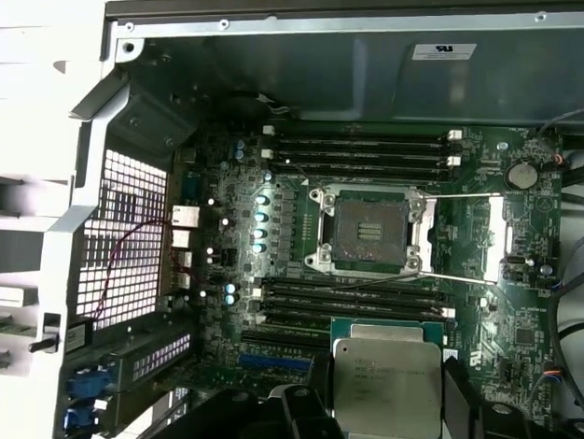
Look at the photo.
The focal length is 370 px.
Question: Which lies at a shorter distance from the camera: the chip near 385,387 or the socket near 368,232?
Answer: the chip

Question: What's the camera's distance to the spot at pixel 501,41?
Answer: 0.164 meters

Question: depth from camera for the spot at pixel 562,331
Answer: 0.254 meters

